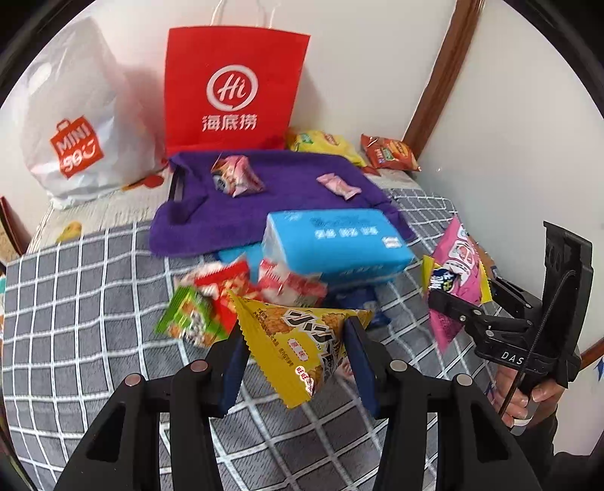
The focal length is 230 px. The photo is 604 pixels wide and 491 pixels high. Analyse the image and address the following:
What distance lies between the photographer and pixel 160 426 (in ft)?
0.420

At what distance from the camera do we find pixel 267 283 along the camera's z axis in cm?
20.0

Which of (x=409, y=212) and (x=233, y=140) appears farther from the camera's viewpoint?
(x=409, y=212)

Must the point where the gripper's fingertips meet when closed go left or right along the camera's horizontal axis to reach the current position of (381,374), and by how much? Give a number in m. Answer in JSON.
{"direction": "right", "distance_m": 0.029}

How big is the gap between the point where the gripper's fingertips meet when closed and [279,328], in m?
0.037

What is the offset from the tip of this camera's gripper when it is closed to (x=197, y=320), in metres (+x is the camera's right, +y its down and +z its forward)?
(-0.078, 0.011, 0.037)

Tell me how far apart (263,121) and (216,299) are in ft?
1.110

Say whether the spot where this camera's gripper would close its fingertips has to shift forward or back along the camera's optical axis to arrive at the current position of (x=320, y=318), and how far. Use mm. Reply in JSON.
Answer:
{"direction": "back", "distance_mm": 25}

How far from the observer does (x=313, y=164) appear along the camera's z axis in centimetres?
43.3

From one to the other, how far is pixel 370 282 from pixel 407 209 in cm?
25.5

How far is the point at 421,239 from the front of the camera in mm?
365

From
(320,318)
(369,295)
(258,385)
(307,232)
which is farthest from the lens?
(369,295)

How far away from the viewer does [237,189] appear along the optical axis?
12.65 inches

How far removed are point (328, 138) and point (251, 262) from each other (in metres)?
0.386

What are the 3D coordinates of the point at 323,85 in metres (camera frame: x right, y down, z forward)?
(0.062, -0.417, 0.430)

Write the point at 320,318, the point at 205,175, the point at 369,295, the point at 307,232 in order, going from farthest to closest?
the point at 205,175 → the point at 369,295 → the point at 307,232 → the point at 320,318

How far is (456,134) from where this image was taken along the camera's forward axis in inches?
19.20

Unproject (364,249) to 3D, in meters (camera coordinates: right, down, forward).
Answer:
(0.069, -0.014, 0.235)

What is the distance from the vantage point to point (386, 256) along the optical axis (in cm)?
23.9

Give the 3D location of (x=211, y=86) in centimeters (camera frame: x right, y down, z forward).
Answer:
(-13.9, -28.2, 27.5)

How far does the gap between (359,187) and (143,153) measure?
1.305 ft

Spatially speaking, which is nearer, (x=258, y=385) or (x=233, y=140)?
(x=258, y=385)

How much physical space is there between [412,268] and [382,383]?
29.3 centimetres

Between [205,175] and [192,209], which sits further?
[205,175]

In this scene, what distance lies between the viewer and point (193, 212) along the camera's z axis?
0.963ft

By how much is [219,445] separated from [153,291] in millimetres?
166

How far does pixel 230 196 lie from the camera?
0.333 m
